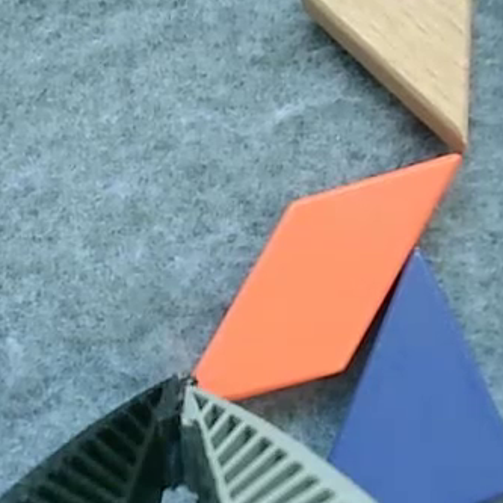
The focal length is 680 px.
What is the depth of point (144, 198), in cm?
15.2
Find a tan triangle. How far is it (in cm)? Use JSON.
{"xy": [413, 40], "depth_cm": 13.6}
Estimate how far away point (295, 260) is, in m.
0.134
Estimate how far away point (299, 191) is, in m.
0.146
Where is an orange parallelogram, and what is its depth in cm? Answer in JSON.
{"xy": [327, 280], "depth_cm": 13.1}
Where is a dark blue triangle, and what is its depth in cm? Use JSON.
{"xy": [419, 411], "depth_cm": 12.5}
